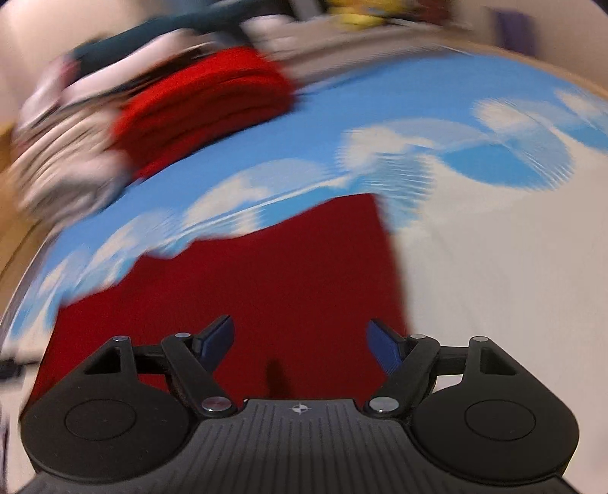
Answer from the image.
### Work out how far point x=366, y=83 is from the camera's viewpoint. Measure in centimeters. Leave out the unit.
77.3

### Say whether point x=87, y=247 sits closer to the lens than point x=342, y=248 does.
no

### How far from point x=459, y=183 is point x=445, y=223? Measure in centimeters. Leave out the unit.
8.6

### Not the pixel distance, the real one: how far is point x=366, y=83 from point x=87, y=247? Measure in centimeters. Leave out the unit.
97.5

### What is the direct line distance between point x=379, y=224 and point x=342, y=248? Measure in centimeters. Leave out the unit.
5.0

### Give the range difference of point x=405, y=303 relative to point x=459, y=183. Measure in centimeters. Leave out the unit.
-8.7

